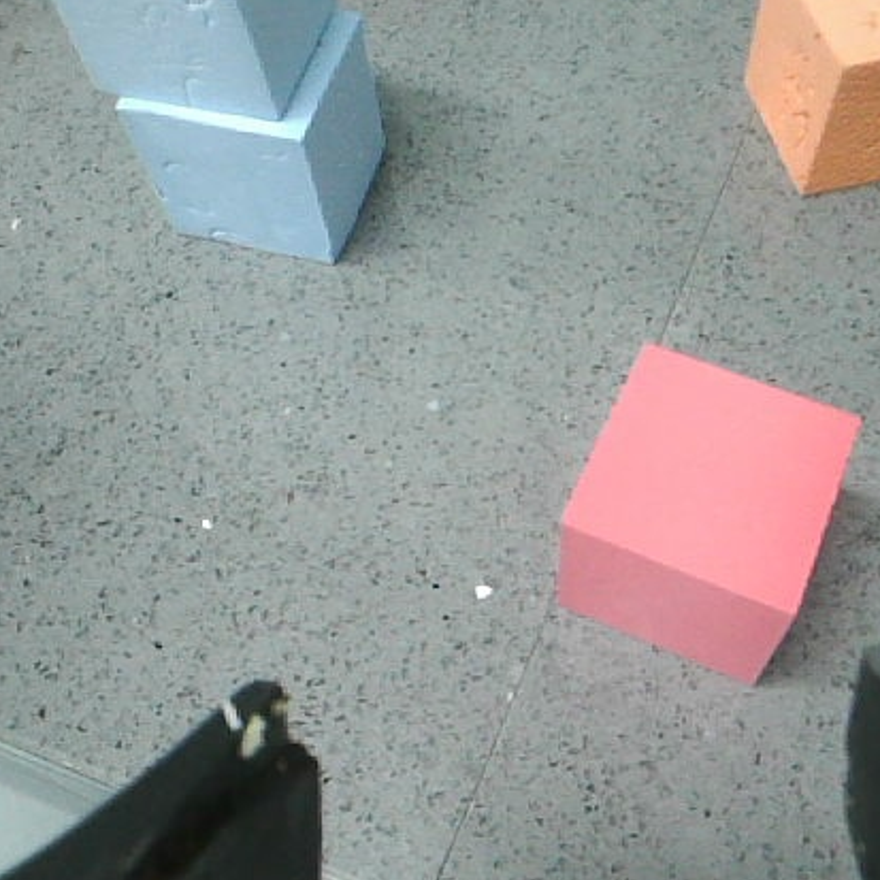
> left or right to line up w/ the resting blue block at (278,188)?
Hmm, left.
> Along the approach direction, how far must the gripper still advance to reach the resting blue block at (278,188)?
Approximately 10.0 inches.
